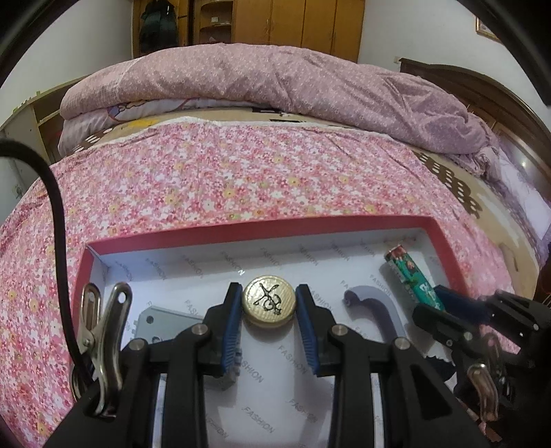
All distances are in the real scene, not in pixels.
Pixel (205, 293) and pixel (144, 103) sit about 586 mm from each other.
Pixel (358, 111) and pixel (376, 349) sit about 570 mm from each other.
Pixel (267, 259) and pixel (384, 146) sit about 383 mm from each other.
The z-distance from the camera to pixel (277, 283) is 120 mm.
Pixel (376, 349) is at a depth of 68 mm.
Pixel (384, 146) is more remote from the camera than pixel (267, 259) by 216 mm.
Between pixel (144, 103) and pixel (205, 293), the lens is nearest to pixel (205, 293).
